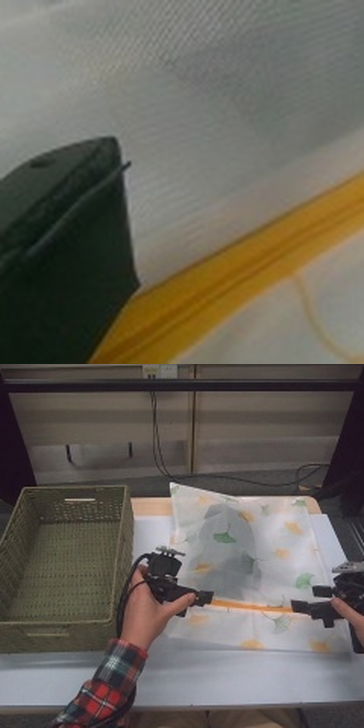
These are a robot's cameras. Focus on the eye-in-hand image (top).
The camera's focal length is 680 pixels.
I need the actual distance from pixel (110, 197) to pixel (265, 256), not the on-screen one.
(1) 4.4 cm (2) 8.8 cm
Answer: (2)
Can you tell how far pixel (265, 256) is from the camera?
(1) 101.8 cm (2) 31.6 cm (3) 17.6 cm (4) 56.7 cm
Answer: (3)
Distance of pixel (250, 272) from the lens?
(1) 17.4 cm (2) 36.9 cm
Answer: (1)
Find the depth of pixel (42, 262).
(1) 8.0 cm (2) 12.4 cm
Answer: (1)
